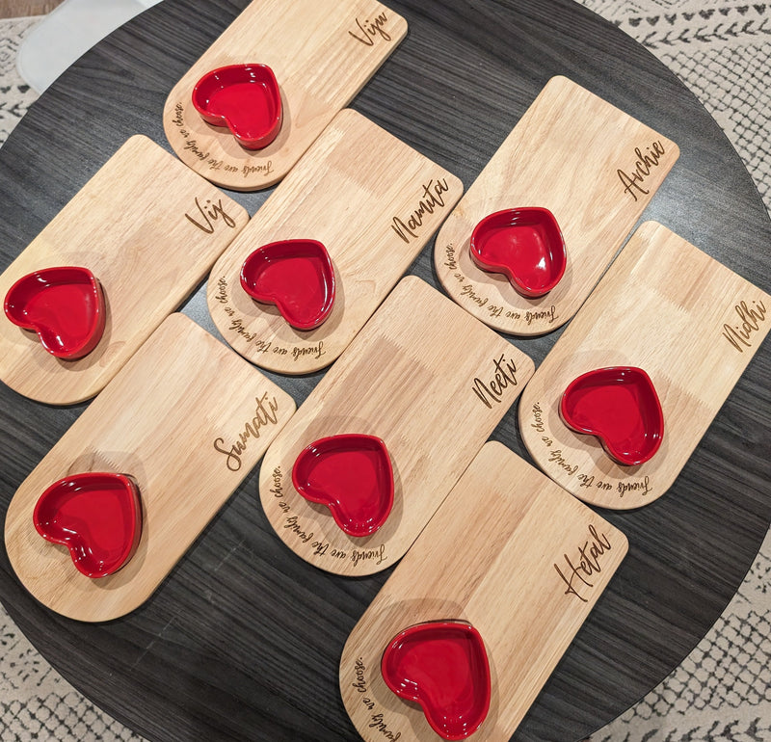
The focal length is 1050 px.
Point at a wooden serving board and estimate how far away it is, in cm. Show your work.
Pixel: (167, 456)
Opposite edges: (42, 600), (236, 355)
Size in the image = √((236 − 42)² + (600 − 355)²) = 313 px
Real size ≈ 27.2 cm
Distance = focal length × real size ÷ size in the image = 1050 × 27.2 ÷ 313 = 91.2 cm
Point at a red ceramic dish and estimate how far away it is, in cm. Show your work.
Pixel: (441, 675)
Opposite edges: (409, 628), (478, 728)
Size in the image = √((478 − 409)² + (728 − 628)²) = 121 px
Real size ≈ 10.1 cm
Distance = focal length × real size ÷ size in the image = 1050 × 10.1 ÷ 121 = 87.6 cm
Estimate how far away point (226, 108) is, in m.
0.977
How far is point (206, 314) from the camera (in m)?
0.945
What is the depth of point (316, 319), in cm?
92.2
